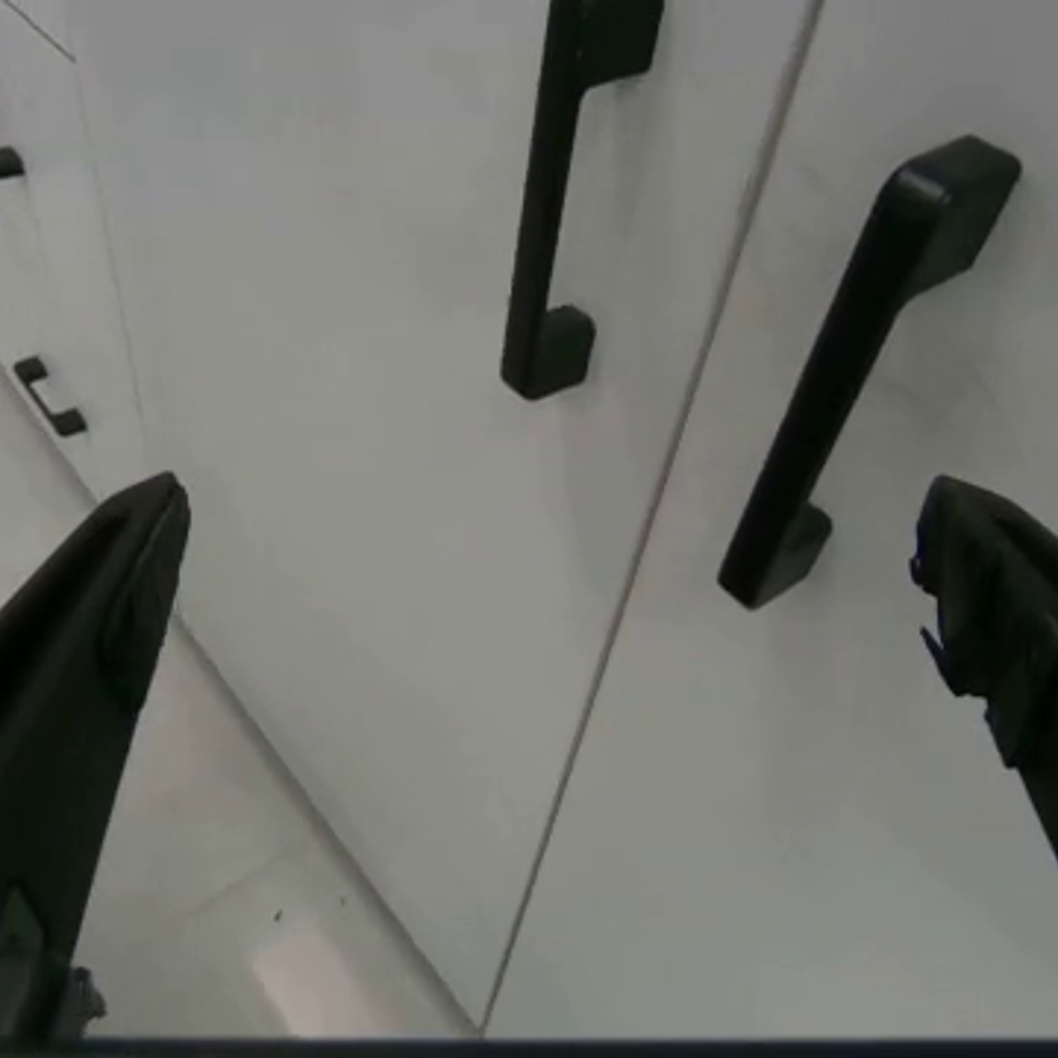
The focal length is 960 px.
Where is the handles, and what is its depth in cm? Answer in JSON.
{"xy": [850, 371], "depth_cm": 15.4}
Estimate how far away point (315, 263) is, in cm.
34.8
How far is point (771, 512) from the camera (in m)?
0.179
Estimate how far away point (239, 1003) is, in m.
0.664
